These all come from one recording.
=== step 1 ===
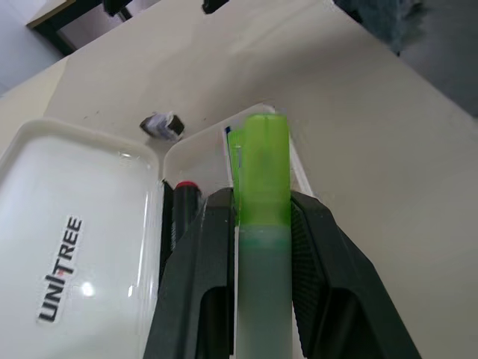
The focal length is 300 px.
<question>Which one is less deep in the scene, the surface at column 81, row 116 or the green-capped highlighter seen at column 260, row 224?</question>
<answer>the green-capped highlighter seen at column 260, row 224</answer>
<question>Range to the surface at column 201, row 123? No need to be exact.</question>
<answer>10 inches</answer>
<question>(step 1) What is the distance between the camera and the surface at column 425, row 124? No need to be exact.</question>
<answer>6 inches</answer>
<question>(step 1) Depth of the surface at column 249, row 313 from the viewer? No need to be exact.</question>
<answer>3 inches</answer>
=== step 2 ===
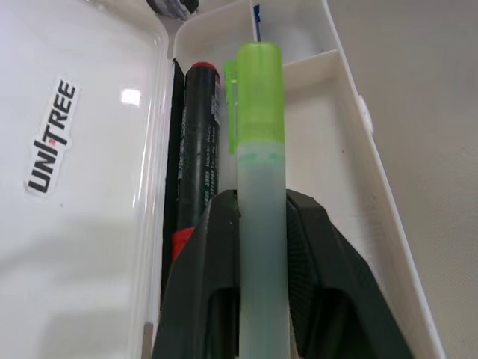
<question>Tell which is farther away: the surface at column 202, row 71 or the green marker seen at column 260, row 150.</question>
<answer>the surface at column 202, row 71</answer>
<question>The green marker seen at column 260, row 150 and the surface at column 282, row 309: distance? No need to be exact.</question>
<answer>2 inches</answer>
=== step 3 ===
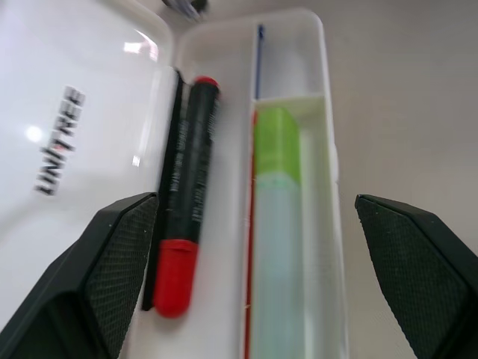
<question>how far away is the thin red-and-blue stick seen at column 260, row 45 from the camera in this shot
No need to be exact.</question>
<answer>7 inches</answer>
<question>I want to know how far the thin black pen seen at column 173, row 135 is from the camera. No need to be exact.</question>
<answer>6 inches</answer>
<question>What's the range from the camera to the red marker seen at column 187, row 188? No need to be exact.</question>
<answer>6 inches</answer>
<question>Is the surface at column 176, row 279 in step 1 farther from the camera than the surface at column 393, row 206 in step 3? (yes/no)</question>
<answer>no</answer>
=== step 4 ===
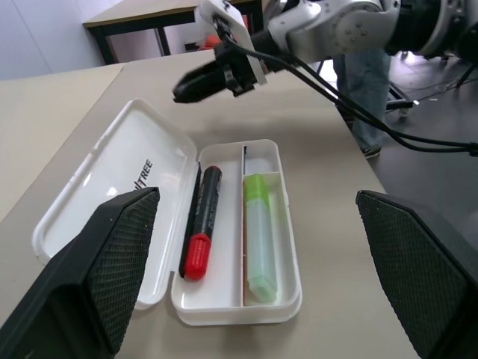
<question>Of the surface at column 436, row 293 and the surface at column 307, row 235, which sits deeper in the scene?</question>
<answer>the surface at column 307, row 235</answer>
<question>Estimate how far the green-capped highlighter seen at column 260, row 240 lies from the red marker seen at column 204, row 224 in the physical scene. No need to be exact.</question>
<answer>2 inches</answer>
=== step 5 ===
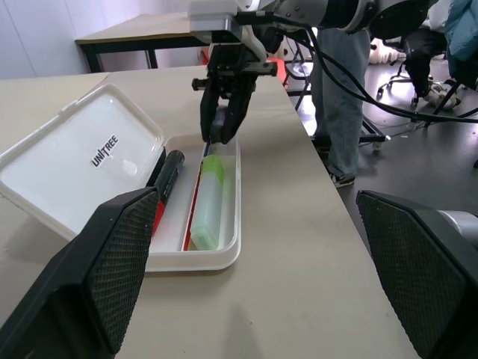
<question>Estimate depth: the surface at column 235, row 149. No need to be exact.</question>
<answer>13 inches</answer>
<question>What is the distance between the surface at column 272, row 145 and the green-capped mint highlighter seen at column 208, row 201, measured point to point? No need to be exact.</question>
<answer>6 inches</answer>
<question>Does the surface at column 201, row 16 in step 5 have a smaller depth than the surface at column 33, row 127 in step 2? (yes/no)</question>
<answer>no</answer>
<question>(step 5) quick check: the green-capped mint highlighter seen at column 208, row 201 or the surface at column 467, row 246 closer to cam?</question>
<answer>the surface at column 467, row 246</answer>
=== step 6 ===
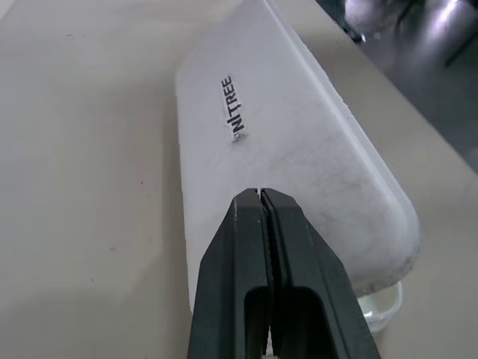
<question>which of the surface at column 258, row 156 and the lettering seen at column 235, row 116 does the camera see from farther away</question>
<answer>the lettering seen at column 235, row 116</answer>
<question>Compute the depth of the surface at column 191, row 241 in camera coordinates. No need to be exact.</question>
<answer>5 inches</answer>
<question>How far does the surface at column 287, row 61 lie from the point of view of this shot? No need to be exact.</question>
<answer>5 inches</answer>
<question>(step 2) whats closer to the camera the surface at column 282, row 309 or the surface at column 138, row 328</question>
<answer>the surface at column 282, row 309</answer>
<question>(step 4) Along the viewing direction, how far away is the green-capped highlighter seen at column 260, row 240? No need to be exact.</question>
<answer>8 inches</answer>
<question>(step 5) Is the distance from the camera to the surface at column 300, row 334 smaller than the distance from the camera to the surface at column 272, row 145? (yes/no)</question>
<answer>yes</answer>
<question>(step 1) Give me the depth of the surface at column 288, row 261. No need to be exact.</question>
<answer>3 inches</answer>
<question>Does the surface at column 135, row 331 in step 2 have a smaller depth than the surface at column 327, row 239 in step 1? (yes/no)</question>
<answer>no</answer>
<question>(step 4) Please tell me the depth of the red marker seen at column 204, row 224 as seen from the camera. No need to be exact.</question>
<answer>9 inches</answer>
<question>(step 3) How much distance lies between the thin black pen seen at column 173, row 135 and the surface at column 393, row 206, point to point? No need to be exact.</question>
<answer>4 inches</answer>
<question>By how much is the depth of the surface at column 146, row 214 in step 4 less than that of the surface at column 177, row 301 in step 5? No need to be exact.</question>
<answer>4 inches</answer>
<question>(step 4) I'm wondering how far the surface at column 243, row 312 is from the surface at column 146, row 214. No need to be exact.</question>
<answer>5 inches</answer>
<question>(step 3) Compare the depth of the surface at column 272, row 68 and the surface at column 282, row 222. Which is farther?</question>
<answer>the surface at column 272, row 68</answer>
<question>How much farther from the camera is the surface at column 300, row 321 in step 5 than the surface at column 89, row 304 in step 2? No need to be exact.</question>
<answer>3 inches</answer>
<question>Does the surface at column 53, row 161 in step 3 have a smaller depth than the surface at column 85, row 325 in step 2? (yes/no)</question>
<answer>no</answer>
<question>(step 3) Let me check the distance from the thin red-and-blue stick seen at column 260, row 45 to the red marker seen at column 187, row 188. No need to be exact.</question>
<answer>4 inches</answer>
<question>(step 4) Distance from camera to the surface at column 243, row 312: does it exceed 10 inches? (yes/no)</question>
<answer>no</answer>
